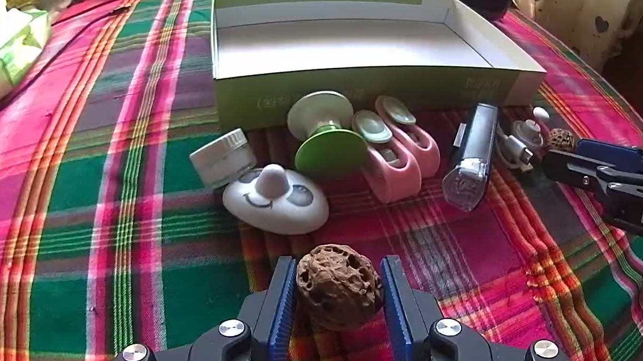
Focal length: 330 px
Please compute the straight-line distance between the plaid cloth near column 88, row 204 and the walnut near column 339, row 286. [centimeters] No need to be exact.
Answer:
about 14cm
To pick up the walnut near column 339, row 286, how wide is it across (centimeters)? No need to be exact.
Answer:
about 3cm
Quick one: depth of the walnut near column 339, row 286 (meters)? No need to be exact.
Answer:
about 0.10m
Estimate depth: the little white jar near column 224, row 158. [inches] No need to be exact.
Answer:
about 5in
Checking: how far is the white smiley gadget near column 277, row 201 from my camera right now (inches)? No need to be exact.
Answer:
about 5in
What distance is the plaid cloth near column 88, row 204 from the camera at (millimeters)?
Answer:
about 133mm
